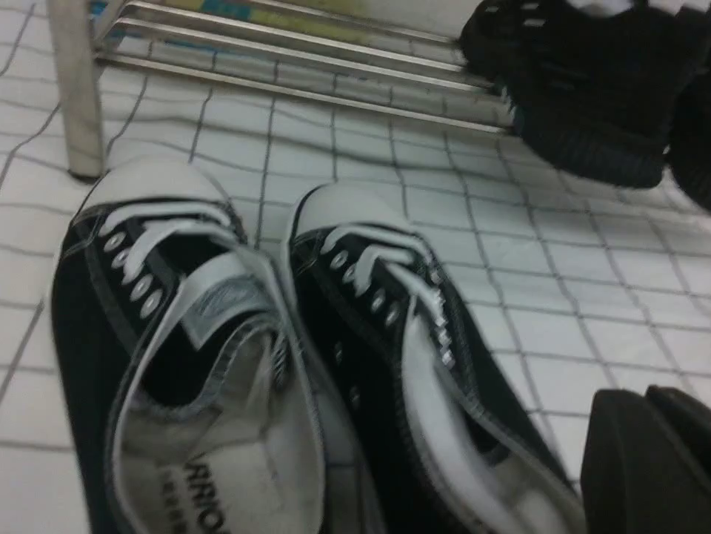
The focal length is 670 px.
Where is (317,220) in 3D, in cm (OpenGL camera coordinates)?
(-1.9, 2.3, -33.2)

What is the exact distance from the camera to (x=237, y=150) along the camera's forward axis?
464mm

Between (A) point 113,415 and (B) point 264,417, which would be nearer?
(A) point 113,415

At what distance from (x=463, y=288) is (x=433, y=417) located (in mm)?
176

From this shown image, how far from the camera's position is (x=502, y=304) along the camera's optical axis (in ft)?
1.262

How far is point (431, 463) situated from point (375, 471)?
26 millimetres

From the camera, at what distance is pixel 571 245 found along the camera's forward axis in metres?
0.452

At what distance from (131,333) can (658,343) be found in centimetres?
30.0

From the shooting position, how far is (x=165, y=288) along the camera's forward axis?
0.736ft

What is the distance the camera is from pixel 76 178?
401mm

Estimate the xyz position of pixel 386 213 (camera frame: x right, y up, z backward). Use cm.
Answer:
(1.6, 2.8, -34.5)

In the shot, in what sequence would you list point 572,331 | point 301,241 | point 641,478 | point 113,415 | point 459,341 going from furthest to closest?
point 572,331 > point 301,241 > point 459,341 > point 113,415 > point 641,478

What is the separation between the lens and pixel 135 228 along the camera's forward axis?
10.81 inches

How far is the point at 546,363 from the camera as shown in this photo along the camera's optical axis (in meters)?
0.350

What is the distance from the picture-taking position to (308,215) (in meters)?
0.340

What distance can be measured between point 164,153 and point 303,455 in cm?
27.9

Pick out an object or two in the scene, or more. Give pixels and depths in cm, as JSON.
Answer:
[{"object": "cloth", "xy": [571, 297], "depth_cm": 40.5}]

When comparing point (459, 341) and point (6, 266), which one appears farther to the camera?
point (6, 266)
